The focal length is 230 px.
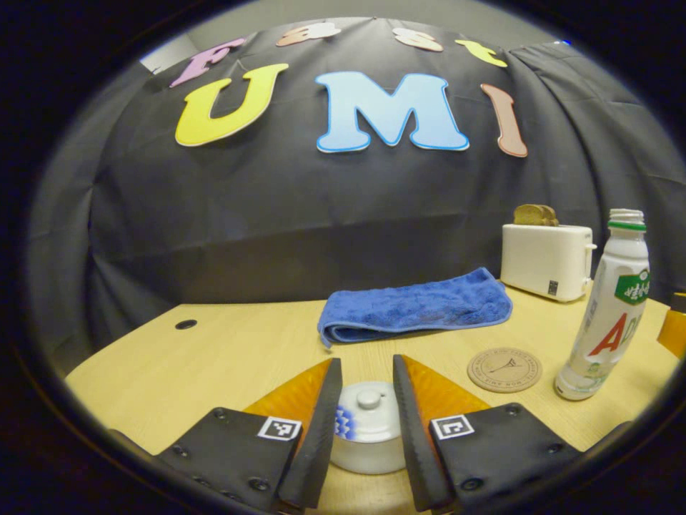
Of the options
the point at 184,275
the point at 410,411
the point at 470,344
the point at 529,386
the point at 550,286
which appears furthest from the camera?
the point at 184,275

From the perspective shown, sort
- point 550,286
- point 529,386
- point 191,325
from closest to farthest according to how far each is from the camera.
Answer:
point 529,386, point 550,286, point 191,325

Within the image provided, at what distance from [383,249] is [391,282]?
96 mm

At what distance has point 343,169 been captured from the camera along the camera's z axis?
0.506 m

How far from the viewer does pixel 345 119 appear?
48.0 centimetres

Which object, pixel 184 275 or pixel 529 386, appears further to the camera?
pixel 184 275

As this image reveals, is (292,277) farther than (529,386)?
Yes

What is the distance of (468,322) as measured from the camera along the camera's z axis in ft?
1.087

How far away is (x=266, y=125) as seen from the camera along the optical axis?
485mm

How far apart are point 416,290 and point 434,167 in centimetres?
34.2

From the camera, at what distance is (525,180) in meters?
0.489

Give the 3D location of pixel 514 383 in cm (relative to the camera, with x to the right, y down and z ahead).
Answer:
(18.2, 15.6, 16.0)

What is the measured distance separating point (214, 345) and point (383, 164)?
0.561 metres

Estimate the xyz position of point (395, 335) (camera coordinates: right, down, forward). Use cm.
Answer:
(8.2, 14.2, 34.5)

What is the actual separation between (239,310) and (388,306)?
15.00 inches

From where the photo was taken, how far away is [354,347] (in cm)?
32.2

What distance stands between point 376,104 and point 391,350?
2.046ft

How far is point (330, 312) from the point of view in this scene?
390 mm

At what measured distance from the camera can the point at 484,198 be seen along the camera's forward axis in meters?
0.507

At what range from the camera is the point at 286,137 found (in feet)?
1.615

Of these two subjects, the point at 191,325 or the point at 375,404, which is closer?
the point at 375,404

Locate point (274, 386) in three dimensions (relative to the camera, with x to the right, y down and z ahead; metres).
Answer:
(-0.089, 0.178, 0.234)

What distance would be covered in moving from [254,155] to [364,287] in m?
0.472
